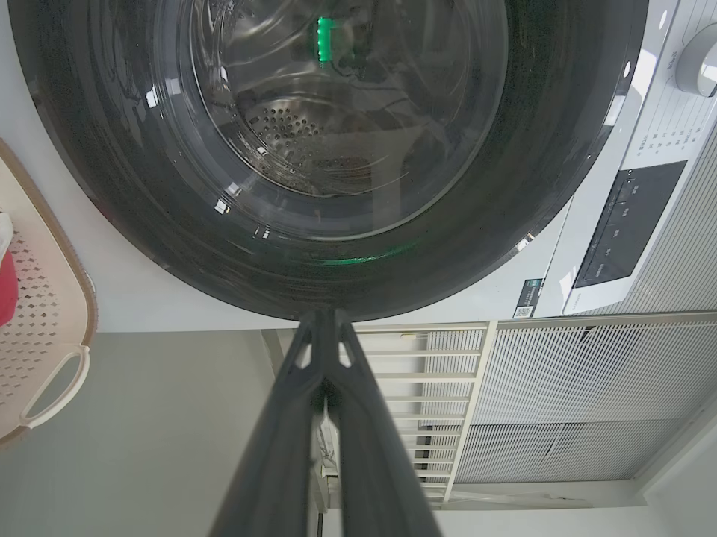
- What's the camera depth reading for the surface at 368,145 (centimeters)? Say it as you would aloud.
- Thirty-six centimetres
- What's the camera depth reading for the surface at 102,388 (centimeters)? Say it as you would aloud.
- Sixty-one centimetres
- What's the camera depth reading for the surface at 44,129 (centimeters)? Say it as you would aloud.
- Thirty-one centimetres
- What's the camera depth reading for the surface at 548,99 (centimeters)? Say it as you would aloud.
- Thirty centimetres
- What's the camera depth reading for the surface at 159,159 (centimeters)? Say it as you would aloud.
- Thirty-one centimetres
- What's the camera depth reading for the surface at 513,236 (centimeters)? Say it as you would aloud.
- Thirty-six centimetres
